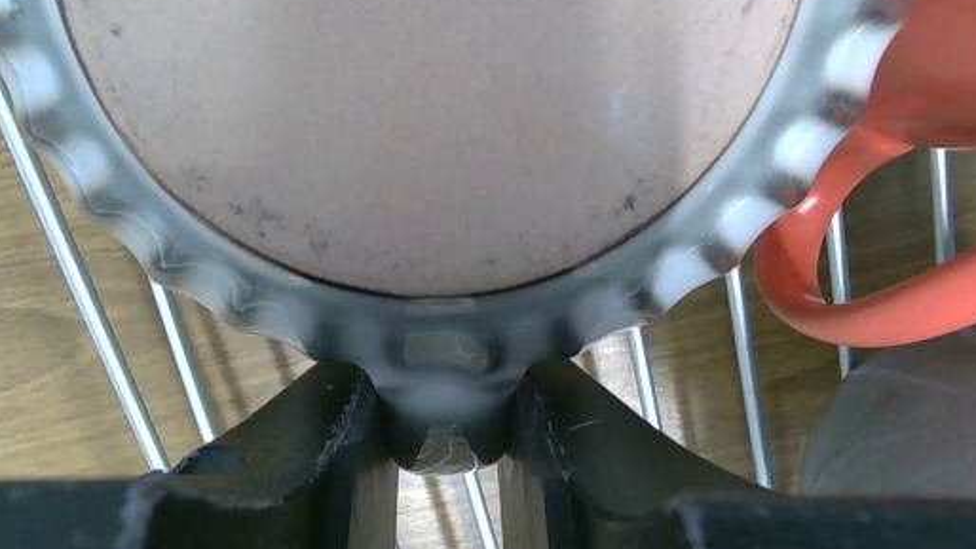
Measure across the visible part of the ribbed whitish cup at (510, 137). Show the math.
Real size ≈ 9.4 cm
Endpoints: (31, 137), (842, 137)
Apparent size = 842 − 31 = 811 px
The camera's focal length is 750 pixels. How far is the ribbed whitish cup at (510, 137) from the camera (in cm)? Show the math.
Distance from the camera = focal length × real size ÷ apparent size = 750 × 9.4 ÷ 811 = 8.7 cm
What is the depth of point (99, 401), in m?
0.220
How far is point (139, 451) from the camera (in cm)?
22.1
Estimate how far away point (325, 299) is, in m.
0.095
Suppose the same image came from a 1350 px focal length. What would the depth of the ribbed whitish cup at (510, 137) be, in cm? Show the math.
Distance from the camera = focal length × real size ÷ apparent size = 1350 × 9.4 ÷ 811 = 15.6 cm
